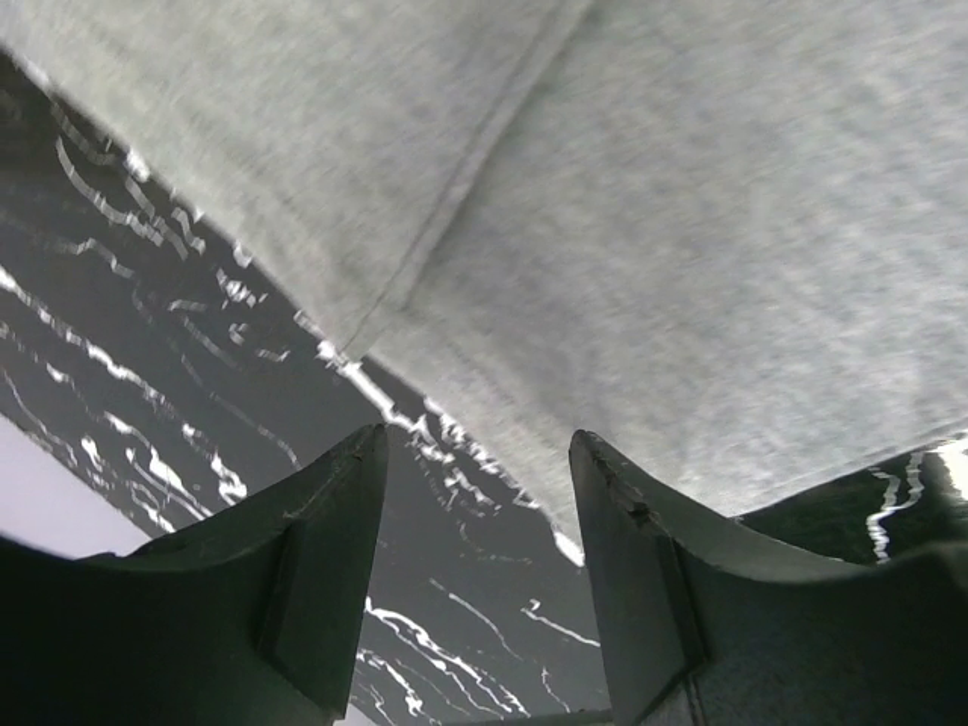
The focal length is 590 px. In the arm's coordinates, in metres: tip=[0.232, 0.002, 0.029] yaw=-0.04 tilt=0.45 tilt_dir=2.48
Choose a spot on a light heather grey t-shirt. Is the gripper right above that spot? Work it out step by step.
Light heather grey t-shirt: pixel (660, 226)
Where the gripper would land: (508, 395)
Error right in the picture ≈ 0.032 m
Error up in the picture ≈ 0.055 m
Picture right, in the arm's axes = (cos(yaw), sin(yaw)) = (cos(-0.04), sin(-0.04)) = (0.999, -0.040)
Picture up, in the arm's axes = (-sin(yaw), cos(yaw)) = (0.040, 0.999)
Move = error right * picture right + error up * picture up = 0.032 * (0.999, -0.040) + 0.055 * (0.040, 0.999) = (0.034, 0.054) m
Target = tip + move = (0.232, 0.002) + (0.034, 0.054) = (0.266, 0.056) m
Distance to move = sqrt(0.034^2 + 0.054^2) = 0.064 m
Lined up (within 0.02 m)? 0.064 >= 0.02, so no
